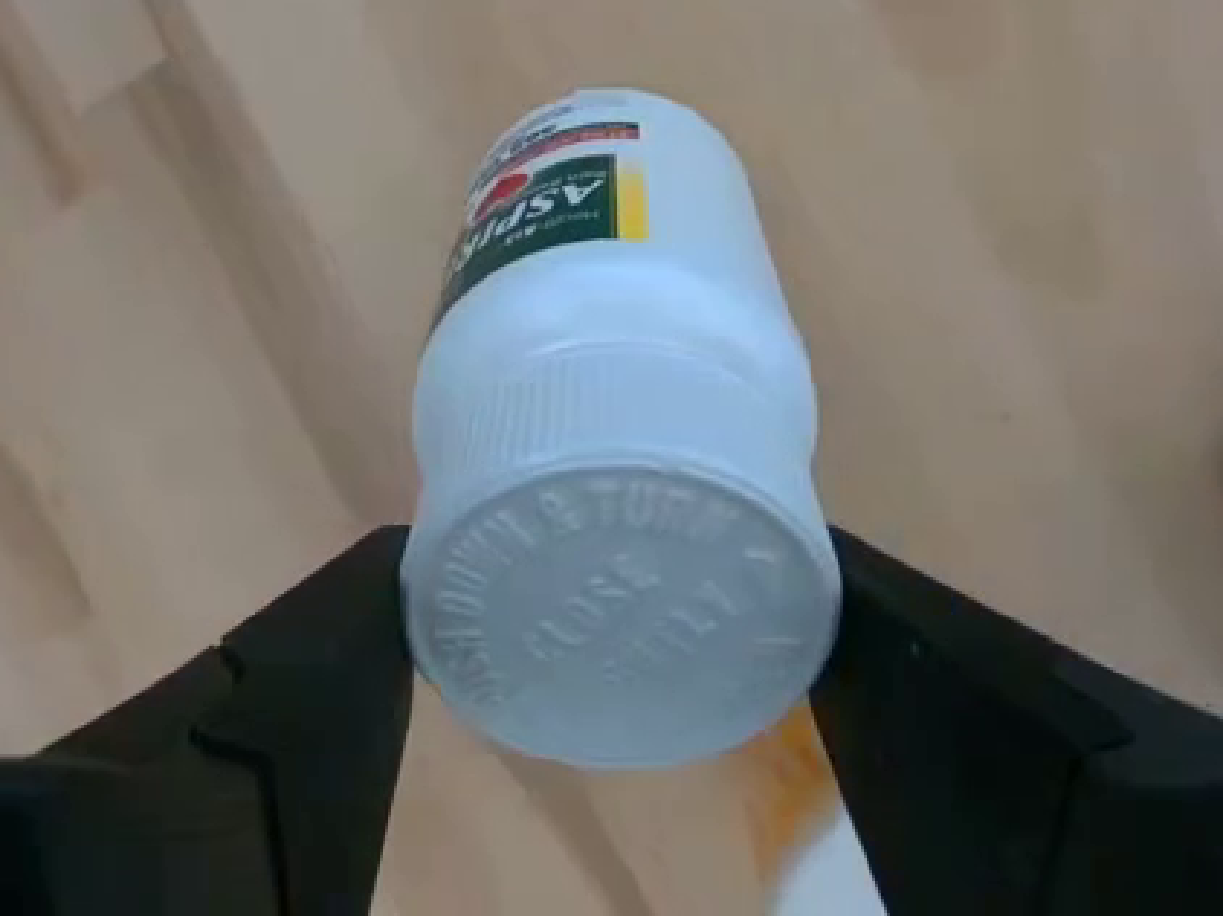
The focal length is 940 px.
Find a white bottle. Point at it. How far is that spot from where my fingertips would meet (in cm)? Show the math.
Where the fingertips would meet: pixel (615, 560), depth: about 10.9 cm
White bottle: pixel (621, 558), depth: about 8.6 cm
Forward = object depth - fingertip depth = 8.6 - 10.9 = -2.3 cm
Right of the fingertips: about -0.2 cm
Down from the fingertips: about -0.4 cm
Distance = sqrt(forward^2 + right^2 + down^2) = sqrt((-2.3)^2 + (-0.2)^2 + (-0.4)^2) = 2.3 cm
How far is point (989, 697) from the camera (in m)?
0.068
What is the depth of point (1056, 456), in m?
0.182
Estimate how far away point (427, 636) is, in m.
0.091
